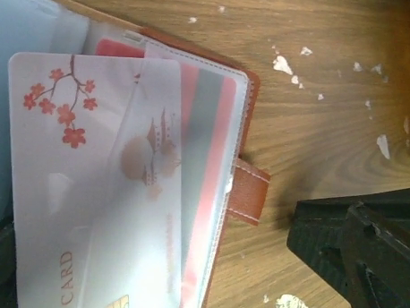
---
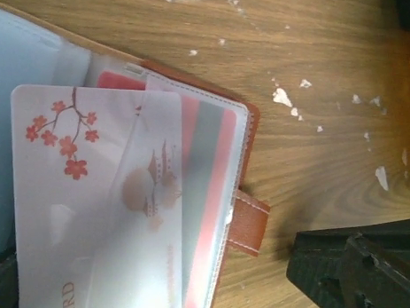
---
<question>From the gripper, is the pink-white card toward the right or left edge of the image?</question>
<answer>left</answer>
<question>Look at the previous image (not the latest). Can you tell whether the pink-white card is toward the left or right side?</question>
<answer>left</answer>
